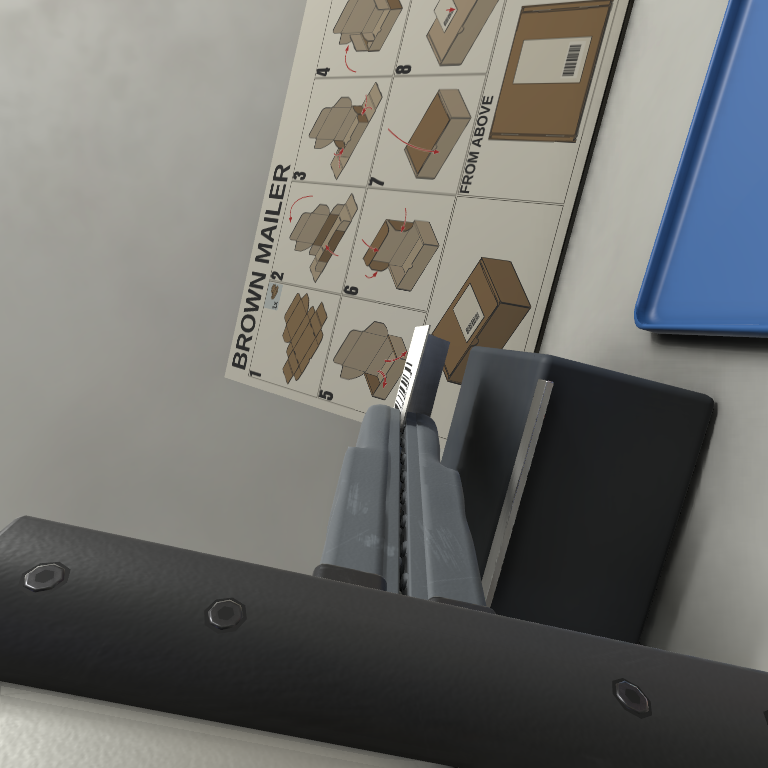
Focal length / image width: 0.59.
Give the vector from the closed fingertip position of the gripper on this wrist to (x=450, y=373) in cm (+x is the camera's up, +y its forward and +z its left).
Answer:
(2.6, 23.9, -5.2)

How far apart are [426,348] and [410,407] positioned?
0.088 feet

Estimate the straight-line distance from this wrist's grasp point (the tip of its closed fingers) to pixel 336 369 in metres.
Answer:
0.29

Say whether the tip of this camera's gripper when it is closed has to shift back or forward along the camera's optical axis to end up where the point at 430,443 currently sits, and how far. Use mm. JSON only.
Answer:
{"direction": "back", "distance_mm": 21}

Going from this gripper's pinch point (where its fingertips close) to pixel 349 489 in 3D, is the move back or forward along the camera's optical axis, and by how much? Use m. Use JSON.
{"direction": "back", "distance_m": 0.049}

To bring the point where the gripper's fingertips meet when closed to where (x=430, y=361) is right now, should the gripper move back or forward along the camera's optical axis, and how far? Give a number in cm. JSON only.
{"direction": "forward", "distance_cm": 6.7}

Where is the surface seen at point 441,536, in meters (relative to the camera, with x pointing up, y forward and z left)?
(-0.031, 0.095, -0.012)

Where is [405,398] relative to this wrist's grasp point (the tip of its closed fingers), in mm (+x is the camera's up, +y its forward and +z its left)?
(12, -5, -3)

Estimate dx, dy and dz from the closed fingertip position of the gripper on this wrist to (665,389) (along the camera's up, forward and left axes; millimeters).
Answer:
(15, 31, -107)

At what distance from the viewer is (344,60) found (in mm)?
444

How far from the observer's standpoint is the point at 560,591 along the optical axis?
0.618 ft

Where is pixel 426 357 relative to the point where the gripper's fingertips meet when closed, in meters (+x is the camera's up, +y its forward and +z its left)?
(0.029, 0.058, -0.015)

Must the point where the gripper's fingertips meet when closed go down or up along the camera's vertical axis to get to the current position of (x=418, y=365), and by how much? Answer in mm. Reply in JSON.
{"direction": "up", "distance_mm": 22}

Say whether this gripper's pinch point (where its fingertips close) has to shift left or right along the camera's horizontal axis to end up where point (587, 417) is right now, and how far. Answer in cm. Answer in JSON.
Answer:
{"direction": "right", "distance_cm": 7.5}

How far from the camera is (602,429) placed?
0.597ft

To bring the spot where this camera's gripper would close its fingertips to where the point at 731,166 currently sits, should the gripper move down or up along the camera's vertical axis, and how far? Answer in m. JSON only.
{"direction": "up", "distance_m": 0.112}

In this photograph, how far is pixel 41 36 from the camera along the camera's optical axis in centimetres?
53.0

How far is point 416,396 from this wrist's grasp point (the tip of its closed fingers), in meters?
0.06

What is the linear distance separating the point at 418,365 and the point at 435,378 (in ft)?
0.33
